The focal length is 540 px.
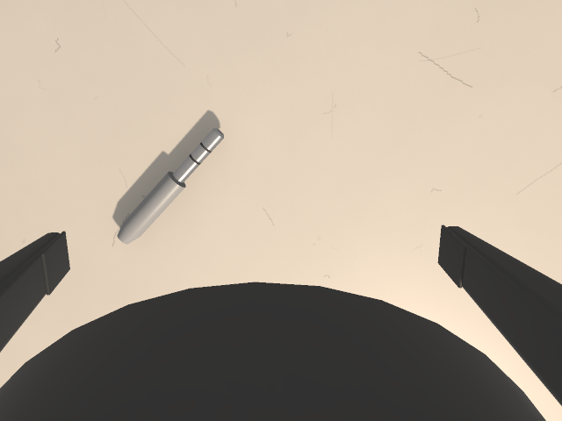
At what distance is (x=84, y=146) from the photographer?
0.25 m

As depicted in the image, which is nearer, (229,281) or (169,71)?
(169,71)

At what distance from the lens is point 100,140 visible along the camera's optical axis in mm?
246

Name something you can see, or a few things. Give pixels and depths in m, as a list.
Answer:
- plug [166,190]: 0.243 m

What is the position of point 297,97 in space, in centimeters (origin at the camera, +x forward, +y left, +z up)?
(24.2, -0.7, 5.0)

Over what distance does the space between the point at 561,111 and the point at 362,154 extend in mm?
90

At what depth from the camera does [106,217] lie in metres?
0.26

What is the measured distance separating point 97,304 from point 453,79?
0.662 feet

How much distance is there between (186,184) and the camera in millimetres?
253

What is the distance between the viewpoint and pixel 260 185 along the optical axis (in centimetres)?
25.4

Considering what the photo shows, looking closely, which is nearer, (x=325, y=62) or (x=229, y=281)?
(x=325, y=62)

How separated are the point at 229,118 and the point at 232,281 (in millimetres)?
81

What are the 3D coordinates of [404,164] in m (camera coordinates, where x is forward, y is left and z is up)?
(0.253, -0.057, 0.021)

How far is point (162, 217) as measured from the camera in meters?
0.26

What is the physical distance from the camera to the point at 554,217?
0.861 ft

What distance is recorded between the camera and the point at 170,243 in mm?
263

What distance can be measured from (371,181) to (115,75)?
4.95 inches
